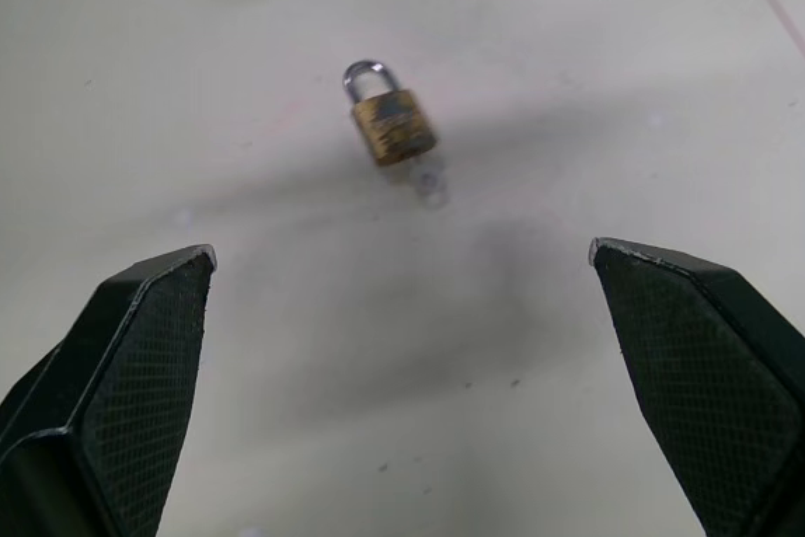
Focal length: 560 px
Is the padlock small enough across to fit a 1 centimetre opening? (yes/no)
No.
Can you tell how far the padlock is from the camera (centimetres)? Round it. Write numbers in words.
Nineteen centimetres.
